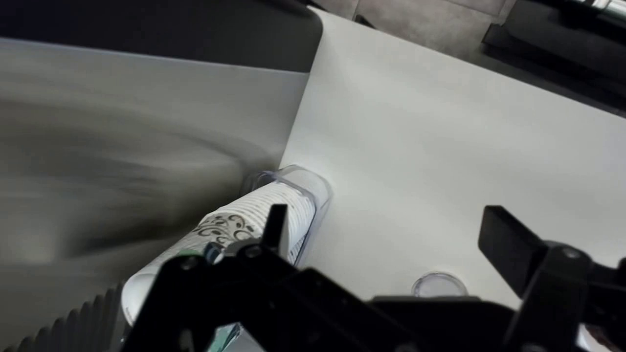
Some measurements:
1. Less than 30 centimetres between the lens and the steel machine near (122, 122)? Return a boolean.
true
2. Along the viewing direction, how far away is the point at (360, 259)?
approximately 56.1 centimetres
